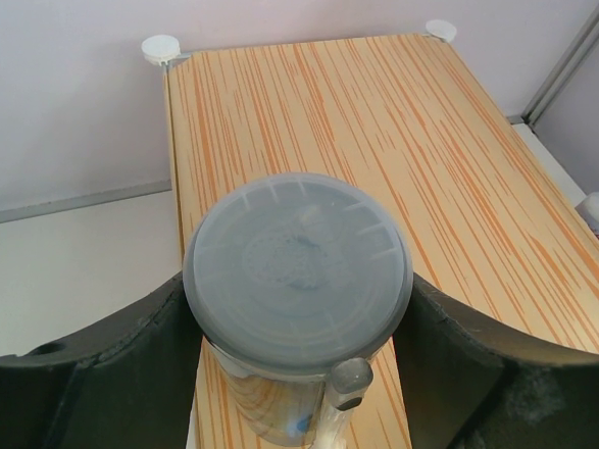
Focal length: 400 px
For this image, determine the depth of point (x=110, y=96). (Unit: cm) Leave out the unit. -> 53.6
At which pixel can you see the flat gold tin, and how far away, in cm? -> not in view
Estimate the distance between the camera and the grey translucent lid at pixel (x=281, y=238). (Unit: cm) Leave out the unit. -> 11.5
